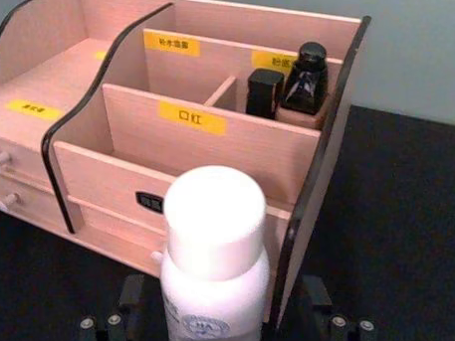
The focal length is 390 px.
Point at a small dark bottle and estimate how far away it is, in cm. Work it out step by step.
Location: (306, 84)
Edge pixels: (299, 111), (318, 44)
Size in pixels = sqrt((318 - 299)^2 + (111 - 44)^2) = 70 px
True size: about 4.1 cm
Depth = focal length * true size / size in pixels = 390 * 4.1 / 70 = 22.8 cm
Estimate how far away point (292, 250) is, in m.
0.19
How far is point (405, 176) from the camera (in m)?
0.36
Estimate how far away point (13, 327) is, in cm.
25.0
